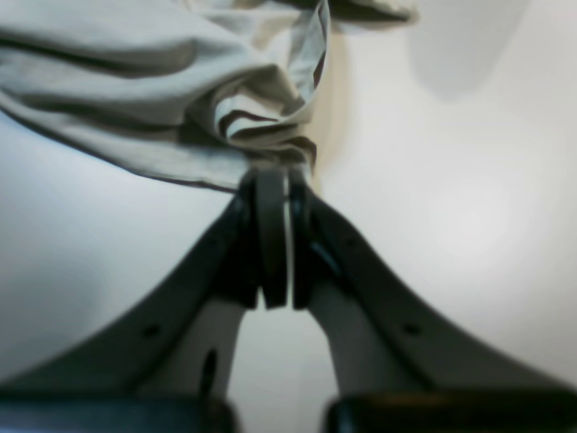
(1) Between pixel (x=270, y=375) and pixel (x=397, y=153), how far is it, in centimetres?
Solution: Roughly 17.5 cm.
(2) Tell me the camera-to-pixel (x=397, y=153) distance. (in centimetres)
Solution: Roughly 24.1 cm.
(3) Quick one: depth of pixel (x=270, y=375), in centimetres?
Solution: Roughly 20.2 cm.
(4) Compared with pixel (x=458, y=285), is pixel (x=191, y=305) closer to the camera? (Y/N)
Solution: Y.
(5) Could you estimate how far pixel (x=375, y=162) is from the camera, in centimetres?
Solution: Roughly 23.8 cm.
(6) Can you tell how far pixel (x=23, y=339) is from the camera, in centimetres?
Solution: Roughly 19.6 cm.
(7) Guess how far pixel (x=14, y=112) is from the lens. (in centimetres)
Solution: Roughly 21.4 cm.
